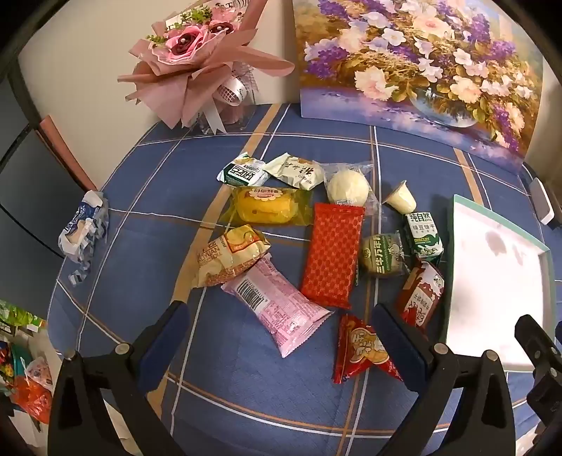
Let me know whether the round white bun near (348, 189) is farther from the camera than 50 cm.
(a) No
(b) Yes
a
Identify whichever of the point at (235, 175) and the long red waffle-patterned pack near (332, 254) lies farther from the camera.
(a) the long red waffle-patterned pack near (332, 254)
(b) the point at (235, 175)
b
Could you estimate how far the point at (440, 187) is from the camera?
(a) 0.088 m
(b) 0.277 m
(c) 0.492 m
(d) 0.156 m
b
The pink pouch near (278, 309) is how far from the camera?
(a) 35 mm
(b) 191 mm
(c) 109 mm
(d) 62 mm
b
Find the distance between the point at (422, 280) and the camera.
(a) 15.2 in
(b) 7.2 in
b
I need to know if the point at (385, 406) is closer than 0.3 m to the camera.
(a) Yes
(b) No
a
